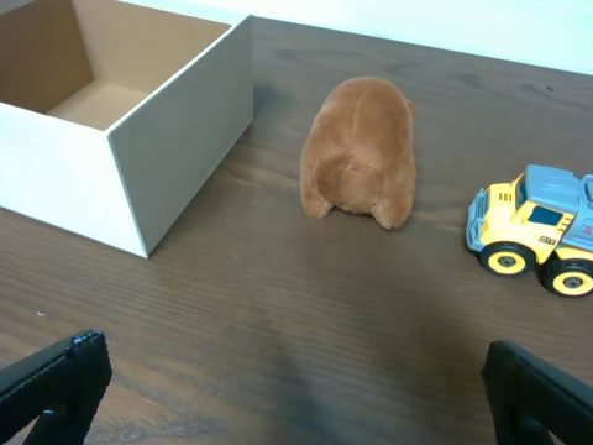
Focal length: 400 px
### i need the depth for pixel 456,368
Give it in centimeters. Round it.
24 cm

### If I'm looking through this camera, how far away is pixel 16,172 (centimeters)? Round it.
24 cm

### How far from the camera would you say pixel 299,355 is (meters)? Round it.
0.23 m

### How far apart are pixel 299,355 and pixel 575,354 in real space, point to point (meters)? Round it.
0.17 m

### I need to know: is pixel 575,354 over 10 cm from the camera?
yes

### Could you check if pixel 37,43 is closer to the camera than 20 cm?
no

